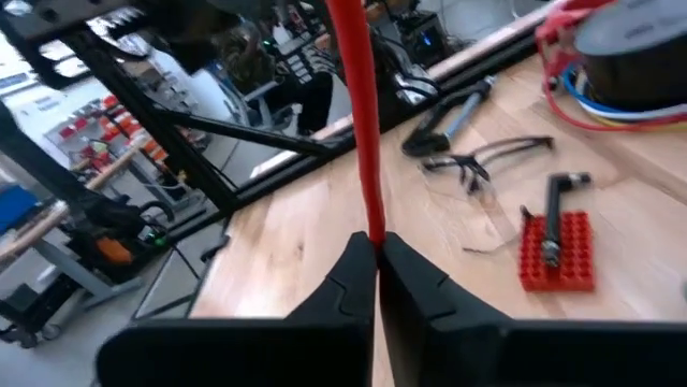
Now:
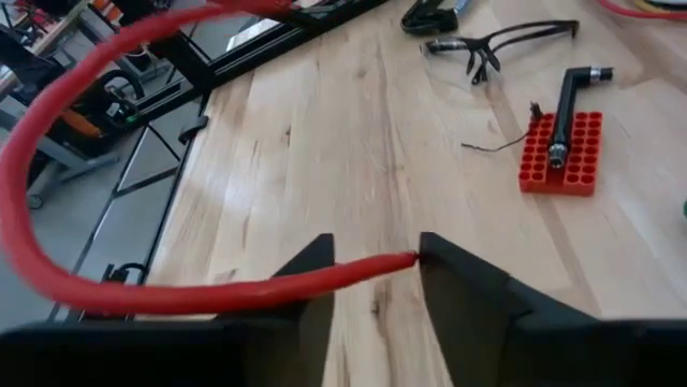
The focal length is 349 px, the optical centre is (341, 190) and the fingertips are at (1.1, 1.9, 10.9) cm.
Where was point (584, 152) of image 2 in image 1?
[576, 248]
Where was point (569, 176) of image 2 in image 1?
[566, 272]
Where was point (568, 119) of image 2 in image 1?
[556, 220]
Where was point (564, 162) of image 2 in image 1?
[558, 259]
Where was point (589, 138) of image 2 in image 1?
[579, 235]
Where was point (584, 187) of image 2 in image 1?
[583, 282]
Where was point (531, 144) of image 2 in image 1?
[527, 244]
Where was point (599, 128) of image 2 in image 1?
[586, 226]
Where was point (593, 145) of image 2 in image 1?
[583, 242]
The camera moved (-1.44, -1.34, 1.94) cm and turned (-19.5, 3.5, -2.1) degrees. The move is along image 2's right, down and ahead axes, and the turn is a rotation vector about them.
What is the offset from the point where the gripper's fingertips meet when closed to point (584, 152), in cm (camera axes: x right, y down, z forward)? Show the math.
Match in image 1: (576, 248)
Lens distortion: small
Without the rotation = (576, 248) rotated by (19.5, -3.5, 2.1) degrees = (546, 136)
Shift in x = 546 - 584 = -38 px
Pixels from centre = 546 - 341 = 205 px
Depth = (focal length * move right - pixels from centre * move ahead) / shift = (349 * (-1.44) - 205 * 1.94) / (-38) = (-502.56 - 397.7) / (-38) = -900.26 / (-38) = 23.7 cm
Right of the camera: about 16.7 cm
Down from the camera: about -2.6 cm
Offset = (right, down, depth) - fingertips = (16.7, -2.6, 23.7) - (1.1, 1.9, 10.9) = (15.6, -4.5, 12.8) cm
Between the fingers? no
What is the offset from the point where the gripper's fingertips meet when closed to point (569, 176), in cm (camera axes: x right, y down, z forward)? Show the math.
Match in image 1: (566, 272)
Lens distortion: small
Without the rotation = (566, 272) rotated by (19.5, -3.5, 2.1) degrees = (531, 158)
Shift in x = 531 - 569 = -38 px
Pixels from centre = 531 - 341 = 190 px
Depth = (focal length * move right - pixels from centre * move ahead) / shift = (349 * (-1.44) - 190 * 1.94) / (-38) = (-502.56 - 368.6) / (-38) = -871.16 / (-38) = 22.9 cm
Right of the camera = (x - centre x) * depth / focal length = (569 - 341) * 22.9 / 349 = 15.0 cm
Down from the camera = (y - centre y) * depth / focal length = (176 - 190) * 22.9 / 349 = -0.9 cm
Offset = (right, down, depth) - fingertips = (15.0, -0.9, 22.9) - (1.1, 1.9, 10.9) = (13.9, -2.8, 12.0) cm
Between the fingers? no
